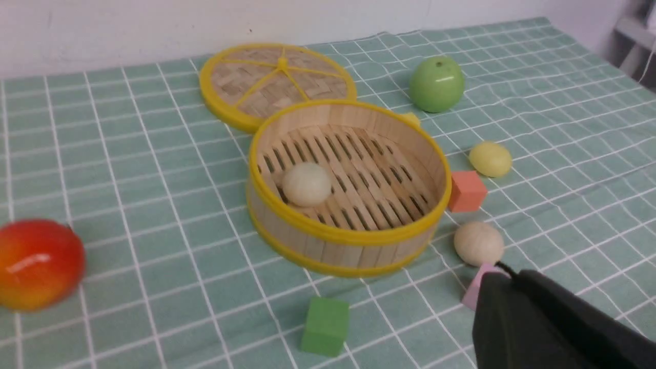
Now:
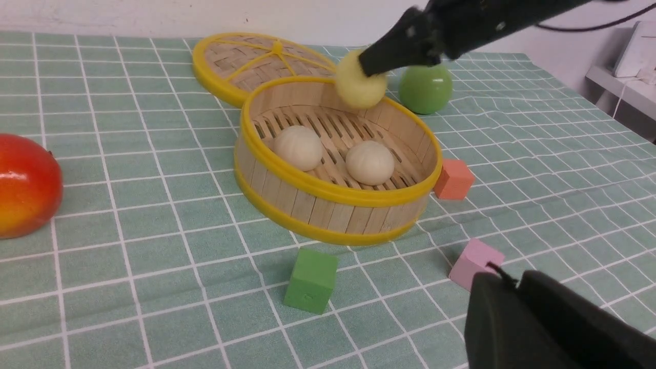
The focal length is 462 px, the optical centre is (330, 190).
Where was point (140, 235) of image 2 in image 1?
[162, 290]
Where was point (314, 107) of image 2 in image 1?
[323, 127]
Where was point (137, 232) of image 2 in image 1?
[159, 287]
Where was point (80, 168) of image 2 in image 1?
[102, 225]
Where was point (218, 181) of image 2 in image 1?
[232, 221]
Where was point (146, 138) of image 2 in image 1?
[162, 182]
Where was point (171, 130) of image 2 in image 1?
[184, 169]
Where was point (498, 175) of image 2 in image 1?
[515, 175]
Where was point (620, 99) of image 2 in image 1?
[652, 53]
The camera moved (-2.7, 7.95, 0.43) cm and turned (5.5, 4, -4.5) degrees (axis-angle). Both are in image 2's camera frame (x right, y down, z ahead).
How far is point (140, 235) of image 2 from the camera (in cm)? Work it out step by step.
Same point in image 1: (162, 290)
Lens distortion: small
Without the rotation = (162, 290) rotated by (-5.5, -4, 4.5) degrees = (110, 326)
Disparity in y = 326 - 235 = 91 px
Pixels from centre = 326 - 190 = 136 px
Depth = (focal length * move down - pixels from centre * move ahead) / disparity = (462 * 7.95 - 136 * 0.43) / 91 = (3672.9 - 58.48) / 91 = 3614.42 / 91 = 39.7 cm
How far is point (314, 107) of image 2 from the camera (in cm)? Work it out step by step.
Same point in image 1: (323, 127)
Lens distortion: small
Without the rotation = (323, 127) rotated by (-5.5, -4, 4.5) degrees = (294, 170)
Disparity in y = 170 - 107 = 63 px
Pixels from centre = 170 - 190 = -20 px
Depth = (focal length * move down - pixels from centre * move ahead) / disparity = (462 * 7.95 - (-20) * 0.43) / 63 = (3672.9 - (-8.6)) / 63 = 3681.5 / 63 = 58.4 cm
